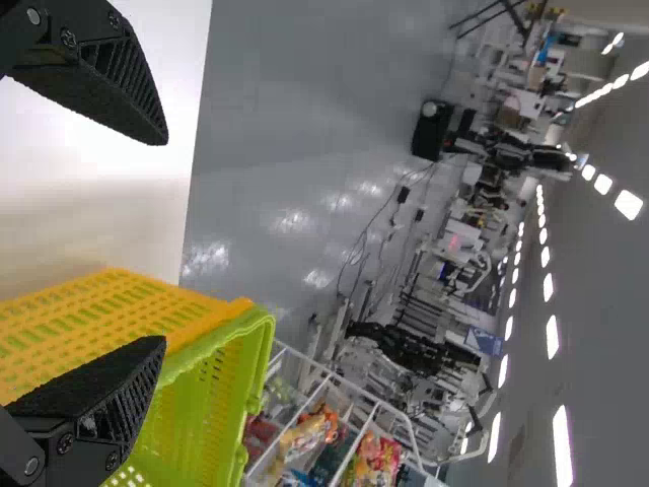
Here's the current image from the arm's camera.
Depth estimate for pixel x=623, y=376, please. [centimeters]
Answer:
380.2 cm.
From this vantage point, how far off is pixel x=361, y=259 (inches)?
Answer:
It's roughly 168.8 in from the lens.
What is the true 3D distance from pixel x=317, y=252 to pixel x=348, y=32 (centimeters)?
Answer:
My estimate is 153.7 cm.
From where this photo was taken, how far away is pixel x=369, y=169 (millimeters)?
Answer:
3442 mm from the camera.
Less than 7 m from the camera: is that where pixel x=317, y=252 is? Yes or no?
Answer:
yes
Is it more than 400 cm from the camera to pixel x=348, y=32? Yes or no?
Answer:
no
